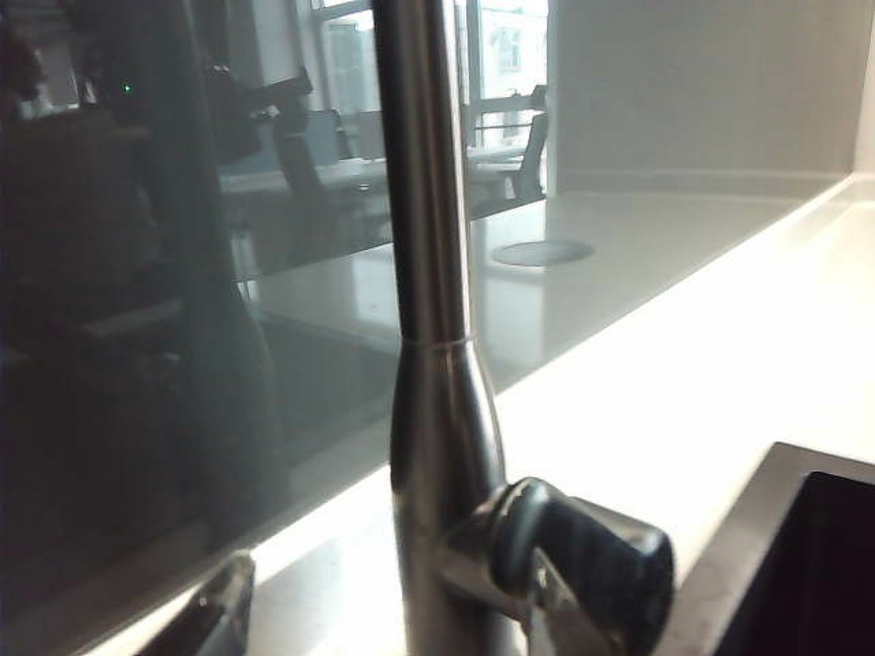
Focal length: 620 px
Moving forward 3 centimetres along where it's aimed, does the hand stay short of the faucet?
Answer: no
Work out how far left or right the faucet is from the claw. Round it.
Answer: I'd say 2 centimetres right.
